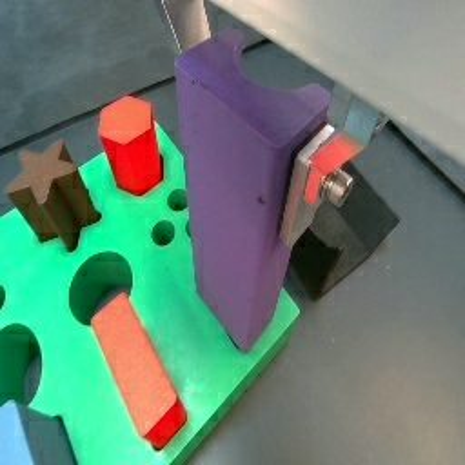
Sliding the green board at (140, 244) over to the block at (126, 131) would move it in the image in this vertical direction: up.
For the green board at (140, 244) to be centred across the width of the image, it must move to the right.
